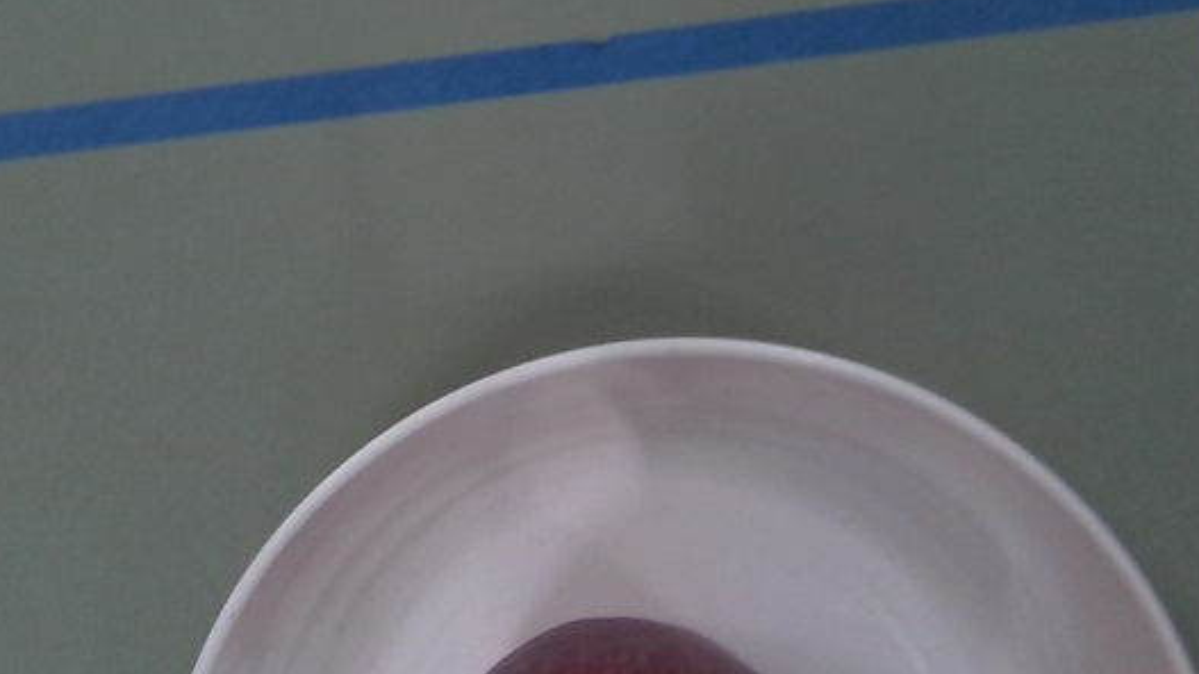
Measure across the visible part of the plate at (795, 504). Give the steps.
Physical size ≈ 17.3 cm
Edges: (230, 597), (1154, 597)
Size in the image = 1154 - 230 = 924 px
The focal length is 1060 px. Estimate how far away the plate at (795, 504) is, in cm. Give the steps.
Depth = focal length · physical size / size in the image = 1060 · 17.3 / 924 = 19.8 cm
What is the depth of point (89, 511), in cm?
22.6
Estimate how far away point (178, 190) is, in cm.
22.4
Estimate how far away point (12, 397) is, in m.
0.23
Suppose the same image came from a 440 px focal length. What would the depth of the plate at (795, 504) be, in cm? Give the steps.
Depth = focal length · physical size / size in the image = 440 · 17.3 / 924 = 8.2 cm
